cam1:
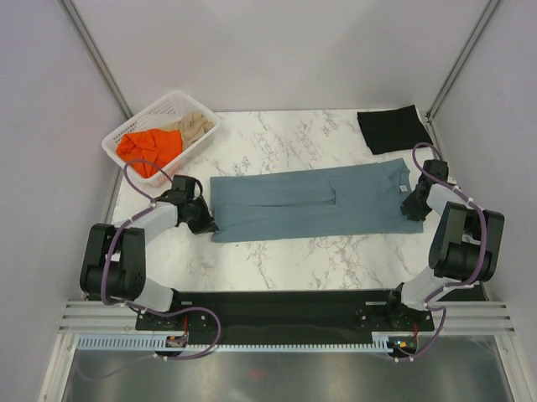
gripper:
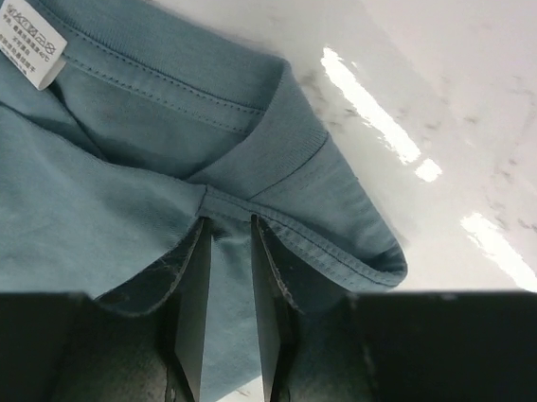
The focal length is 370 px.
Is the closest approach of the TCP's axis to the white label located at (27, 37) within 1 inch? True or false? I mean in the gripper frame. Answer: false
